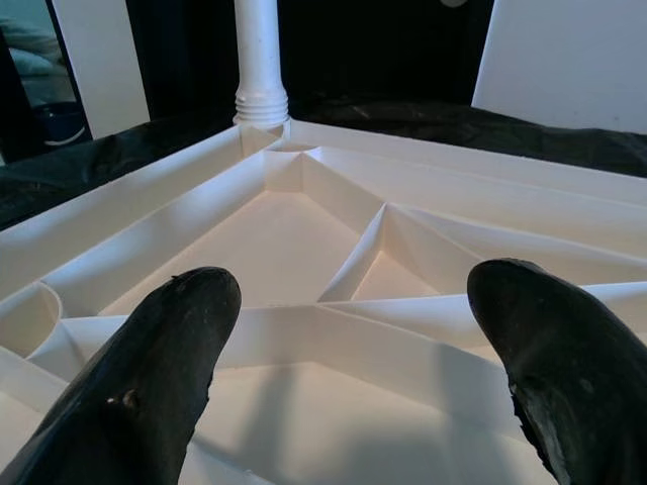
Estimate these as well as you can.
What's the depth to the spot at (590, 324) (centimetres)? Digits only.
6.7
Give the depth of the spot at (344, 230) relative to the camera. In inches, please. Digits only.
10.4
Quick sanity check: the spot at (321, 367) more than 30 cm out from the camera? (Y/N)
N
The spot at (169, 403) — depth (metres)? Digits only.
0.068
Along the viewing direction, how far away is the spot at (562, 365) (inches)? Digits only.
2.7
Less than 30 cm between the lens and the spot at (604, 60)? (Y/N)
N
